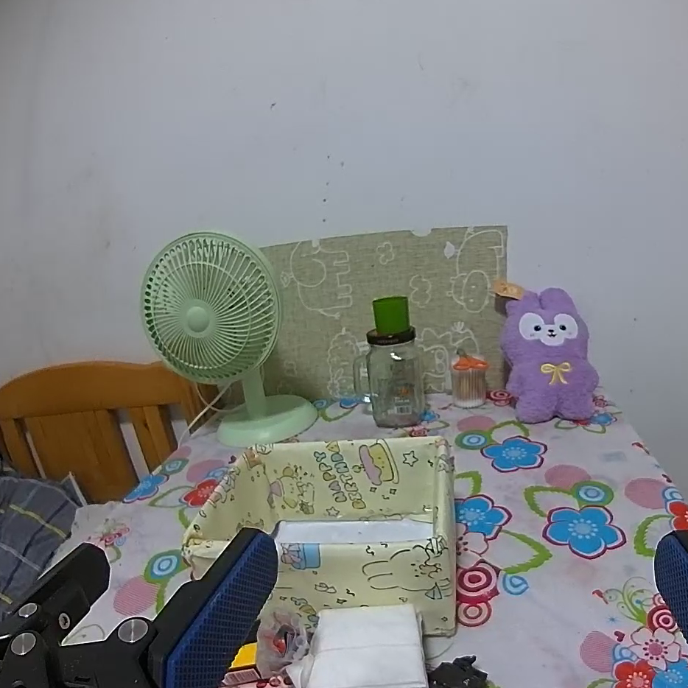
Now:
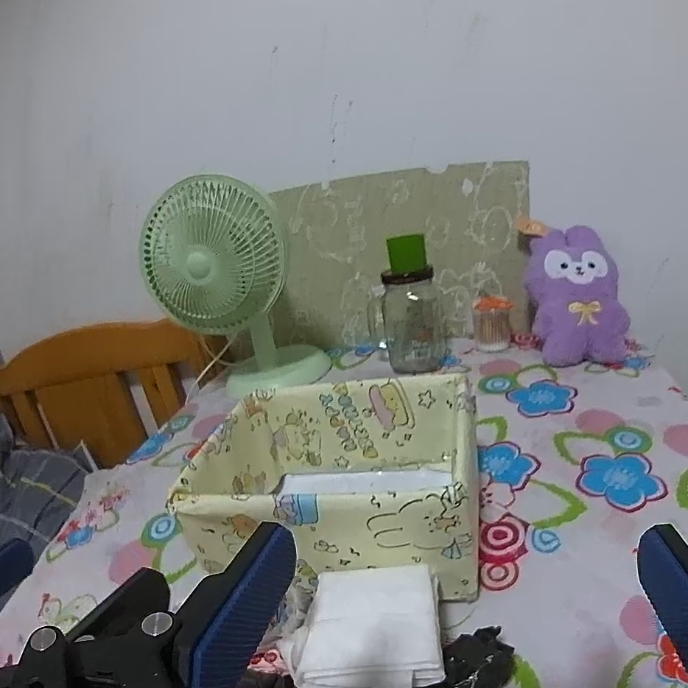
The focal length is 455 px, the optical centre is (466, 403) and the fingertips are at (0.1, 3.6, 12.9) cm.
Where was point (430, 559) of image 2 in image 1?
[415, 600]
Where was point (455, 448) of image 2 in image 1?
[436, 504]
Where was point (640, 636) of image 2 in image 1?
[598, 665]
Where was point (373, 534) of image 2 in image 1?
[367, 578]
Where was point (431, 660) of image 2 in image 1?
[418, 681]
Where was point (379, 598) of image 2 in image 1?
[372, 631]
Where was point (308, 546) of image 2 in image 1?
[309, 586]
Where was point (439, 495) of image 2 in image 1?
[424, 546]
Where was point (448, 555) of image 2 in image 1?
[430, 596]
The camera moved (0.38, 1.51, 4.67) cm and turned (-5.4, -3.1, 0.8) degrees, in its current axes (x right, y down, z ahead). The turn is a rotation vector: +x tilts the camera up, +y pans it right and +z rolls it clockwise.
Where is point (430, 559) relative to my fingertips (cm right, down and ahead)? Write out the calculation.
Match in image 1: (415, 600)
Lens distortion: too large to triangulate
Depth by eye ~ 25.5 cm
Right of the camera ~ -2.1 cm
Down from the camera ~ 9.2 cm
From the fingertips = (right, down, depth) - fingertips = (-2.1, 9.2, 25.5) - (0.1, 3.6, 12.9) = (-2.2, 5.6, 12.6) cm
Between the fingers? no
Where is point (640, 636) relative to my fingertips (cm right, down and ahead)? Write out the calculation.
Match in image 1: (598, 665)
Lens distortion: too large to triangulate
Depth by eye ~ 23.6 cm
Right of the camera ~ 10.6 cm
Down from the camera ~ 14.2 cm
From the fingertips = (right, down, depth) - fingertips = (10.6, 14.2, 23.6) - (0.1, 3.6, 12.9) = (10.5, 10.6, 10.7) cm
Between the fingers? no
